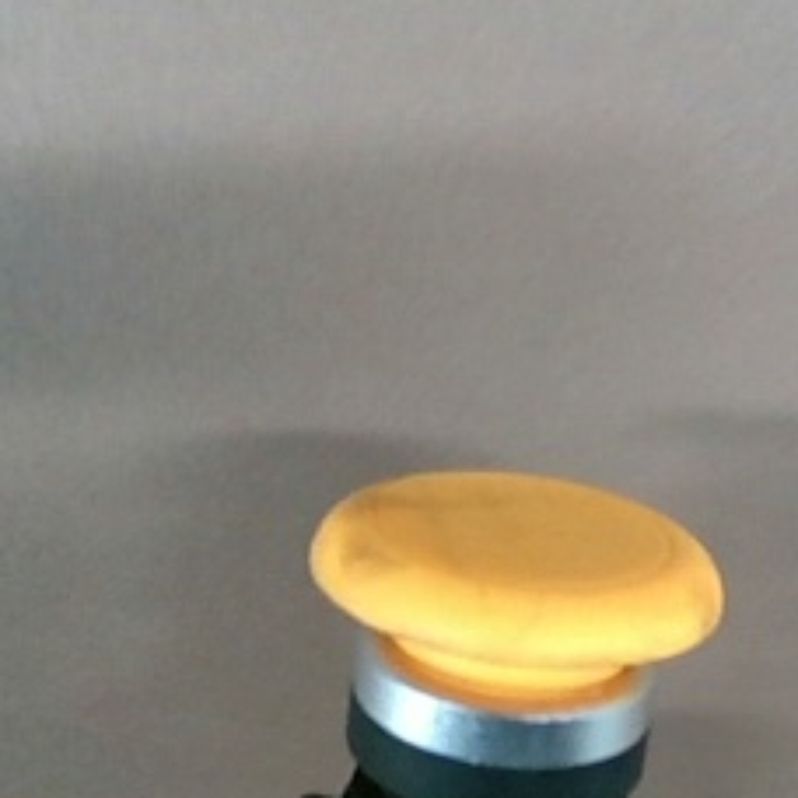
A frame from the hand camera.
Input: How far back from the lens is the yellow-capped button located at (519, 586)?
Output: 12.1 cm.
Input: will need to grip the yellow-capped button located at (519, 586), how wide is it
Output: 3.8 cm.
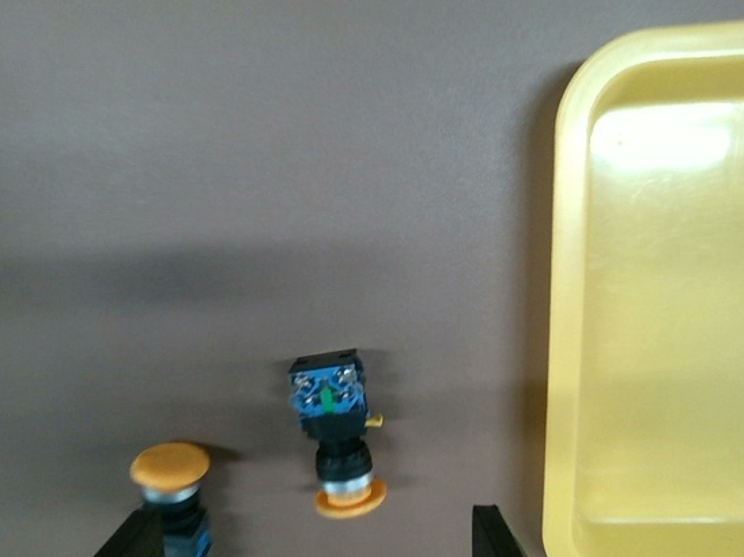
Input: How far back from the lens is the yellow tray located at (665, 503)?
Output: 28.2 cm.
